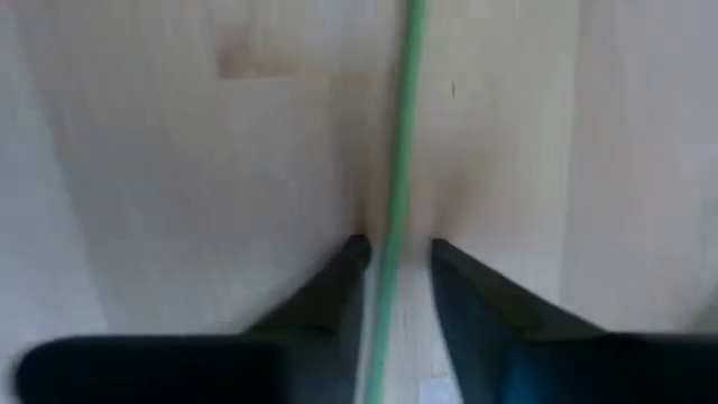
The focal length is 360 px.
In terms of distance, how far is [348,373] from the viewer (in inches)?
3.02

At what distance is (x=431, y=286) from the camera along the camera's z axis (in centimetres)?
10.7

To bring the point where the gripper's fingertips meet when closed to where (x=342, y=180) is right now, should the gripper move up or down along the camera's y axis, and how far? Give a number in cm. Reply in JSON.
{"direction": "up", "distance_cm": 2.4}

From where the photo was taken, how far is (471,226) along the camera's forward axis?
4.09 inches

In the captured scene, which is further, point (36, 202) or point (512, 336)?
point (36, 202)

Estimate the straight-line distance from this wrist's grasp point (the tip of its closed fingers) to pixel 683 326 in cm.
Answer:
10.2

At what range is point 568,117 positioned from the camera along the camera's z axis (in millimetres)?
96

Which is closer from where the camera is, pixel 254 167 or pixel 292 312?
pixel 292 312

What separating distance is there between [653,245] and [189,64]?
14.0cm

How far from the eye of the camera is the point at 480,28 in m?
0.09

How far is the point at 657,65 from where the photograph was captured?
94 mm

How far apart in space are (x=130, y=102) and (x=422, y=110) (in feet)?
0.24

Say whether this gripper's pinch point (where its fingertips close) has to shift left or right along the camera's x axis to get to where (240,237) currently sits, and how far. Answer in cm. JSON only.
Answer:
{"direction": "left", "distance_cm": 4.3}

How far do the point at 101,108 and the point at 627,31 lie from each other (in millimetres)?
133

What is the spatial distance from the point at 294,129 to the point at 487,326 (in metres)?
0.06

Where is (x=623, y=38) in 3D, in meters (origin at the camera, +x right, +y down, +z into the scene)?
(0.067, -0.040, 0.091)

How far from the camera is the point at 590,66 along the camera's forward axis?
93 mm

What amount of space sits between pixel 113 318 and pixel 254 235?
0.05 meters

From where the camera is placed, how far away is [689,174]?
0.343 ft

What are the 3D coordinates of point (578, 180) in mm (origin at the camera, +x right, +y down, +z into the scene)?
(62, -5, 101)

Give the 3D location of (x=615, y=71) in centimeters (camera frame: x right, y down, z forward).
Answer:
(6.7, -3.3, 9.3)

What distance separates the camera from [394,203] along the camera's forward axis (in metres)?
0.10

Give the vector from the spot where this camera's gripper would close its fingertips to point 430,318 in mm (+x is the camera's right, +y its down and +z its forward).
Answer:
(12, 18, 4)

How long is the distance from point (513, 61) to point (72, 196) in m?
0.12

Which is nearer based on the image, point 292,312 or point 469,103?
point 292,312
